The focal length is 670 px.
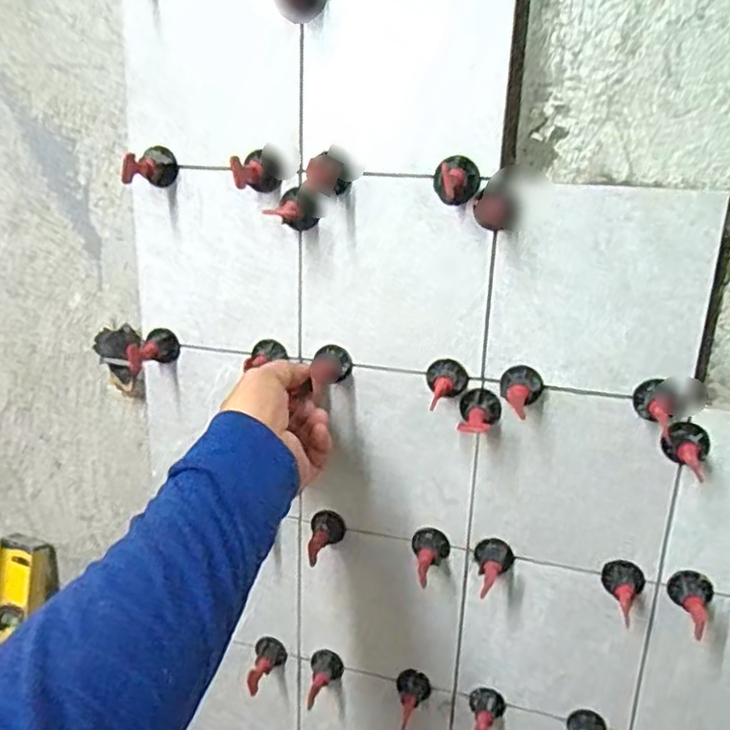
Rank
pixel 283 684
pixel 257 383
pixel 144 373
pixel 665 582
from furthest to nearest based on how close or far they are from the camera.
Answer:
pixel 283 684
pixel 144 373
pixel 665 582
pixel 257 383

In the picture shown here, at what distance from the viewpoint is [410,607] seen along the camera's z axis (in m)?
0.595

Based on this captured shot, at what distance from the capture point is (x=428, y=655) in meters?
0.606

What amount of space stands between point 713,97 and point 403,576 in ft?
1.439

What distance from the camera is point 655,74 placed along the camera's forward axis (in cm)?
44.9

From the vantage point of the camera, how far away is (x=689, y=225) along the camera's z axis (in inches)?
17.69

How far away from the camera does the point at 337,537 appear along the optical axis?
1.954 ft

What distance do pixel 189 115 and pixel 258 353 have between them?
19.5 cm

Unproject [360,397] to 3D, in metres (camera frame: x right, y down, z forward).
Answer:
(-0.004, 0.027, 0.554)

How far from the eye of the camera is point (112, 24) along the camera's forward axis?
0.536 m

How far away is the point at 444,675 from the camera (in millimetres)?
609

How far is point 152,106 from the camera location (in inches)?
20.79

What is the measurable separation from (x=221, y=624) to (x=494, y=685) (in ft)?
1.126

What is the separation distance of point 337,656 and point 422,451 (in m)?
0.232

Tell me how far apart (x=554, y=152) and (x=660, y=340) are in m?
0.154

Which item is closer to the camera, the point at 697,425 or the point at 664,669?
the point at 697,425

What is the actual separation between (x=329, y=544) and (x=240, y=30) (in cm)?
42.6

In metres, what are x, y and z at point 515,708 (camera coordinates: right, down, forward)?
(0.136, 0.311, 0.603)

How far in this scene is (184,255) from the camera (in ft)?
1.840

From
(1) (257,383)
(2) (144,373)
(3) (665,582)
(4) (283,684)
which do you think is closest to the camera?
(1) (257,383)

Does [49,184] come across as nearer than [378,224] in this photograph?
No

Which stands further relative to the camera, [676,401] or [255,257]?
[255,257]

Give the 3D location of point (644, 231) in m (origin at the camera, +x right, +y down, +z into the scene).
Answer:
(0.192, -0.092, 0.459)
